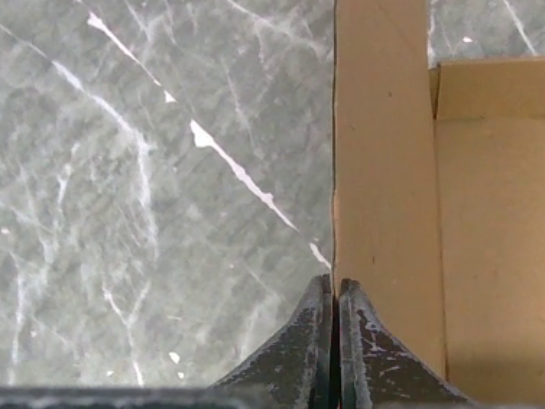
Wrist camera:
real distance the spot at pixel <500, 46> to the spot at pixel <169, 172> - 22.2 cm
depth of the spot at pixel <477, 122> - 32.5 cm
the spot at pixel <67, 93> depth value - 39.8 cm
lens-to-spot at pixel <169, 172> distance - 36.5 cm
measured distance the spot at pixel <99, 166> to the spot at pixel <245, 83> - 10.7 cm
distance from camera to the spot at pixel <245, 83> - 37.2 cm
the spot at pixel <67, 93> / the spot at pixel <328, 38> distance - 17.8 cm
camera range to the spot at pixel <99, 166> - 37.7 cm
